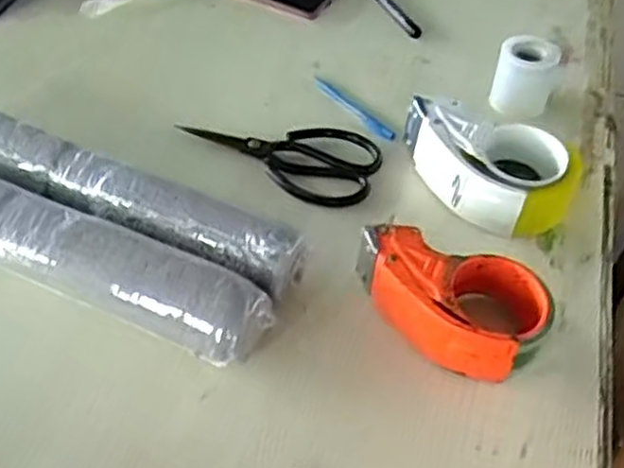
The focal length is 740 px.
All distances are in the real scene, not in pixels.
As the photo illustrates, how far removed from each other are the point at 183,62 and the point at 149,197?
252mm

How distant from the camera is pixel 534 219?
2.170ft

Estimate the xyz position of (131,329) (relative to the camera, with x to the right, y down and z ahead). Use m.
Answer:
(-0.141, 0.075, 0.578)

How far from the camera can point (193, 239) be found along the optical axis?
59.6 cm

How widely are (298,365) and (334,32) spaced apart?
1.403 ft

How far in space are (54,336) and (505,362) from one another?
0.348m

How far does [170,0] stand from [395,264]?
45.9 cm

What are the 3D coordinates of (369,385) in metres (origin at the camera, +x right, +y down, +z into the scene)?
(0.044, 0.117, 0.576)

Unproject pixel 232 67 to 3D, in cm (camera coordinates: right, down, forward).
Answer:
(-8.7, -18.2, 80.9)

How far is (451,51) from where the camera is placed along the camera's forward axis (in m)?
0.847

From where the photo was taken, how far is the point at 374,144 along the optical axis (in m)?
0.738

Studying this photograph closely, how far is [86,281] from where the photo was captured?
22.66 inches

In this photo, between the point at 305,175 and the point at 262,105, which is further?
the point at 262,105

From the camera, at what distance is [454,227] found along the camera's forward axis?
0.689 metres

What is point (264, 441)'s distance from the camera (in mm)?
541

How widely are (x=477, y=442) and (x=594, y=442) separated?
0.275ft

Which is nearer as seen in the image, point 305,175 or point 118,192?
point 118,192

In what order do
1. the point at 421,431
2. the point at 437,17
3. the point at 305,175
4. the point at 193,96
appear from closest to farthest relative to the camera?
the point at 421,431 < the point at 305,175 < the point at 193,96 < the point at 437,17

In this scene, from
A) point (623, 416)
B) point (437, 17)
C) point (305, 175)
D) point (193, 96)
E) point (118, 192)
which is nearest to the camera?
point (118, 192)

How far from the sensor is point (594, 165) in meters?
0.723

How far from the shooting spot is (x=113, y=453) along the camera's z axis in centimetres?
53.0

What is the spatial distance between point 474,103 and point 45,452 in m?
0.536

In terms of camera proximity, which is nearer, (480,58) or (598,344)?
(598,344)
